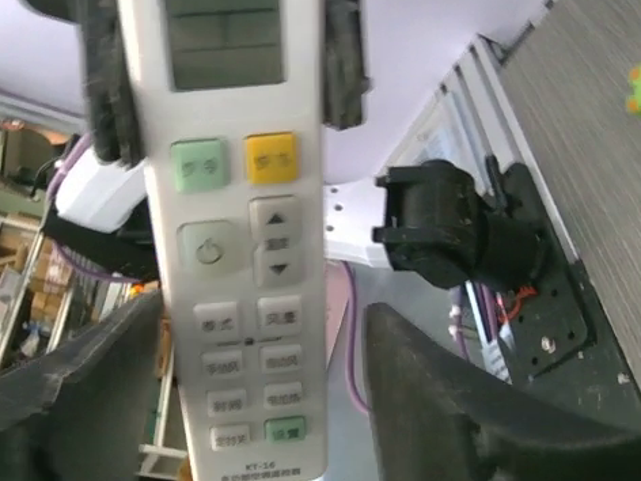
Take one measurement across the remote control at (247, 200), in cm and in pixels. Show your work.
Physical size ≈ 3.5 cm
Edges: (148, 202), (322, 199)
Apparent size = sqrt((322 - 148)^2 + (202 - 199)^2) = 174 px
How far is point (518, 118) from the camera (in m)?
0.58
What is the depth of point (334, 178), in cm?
86.9
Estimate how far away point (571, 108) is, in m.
0.51
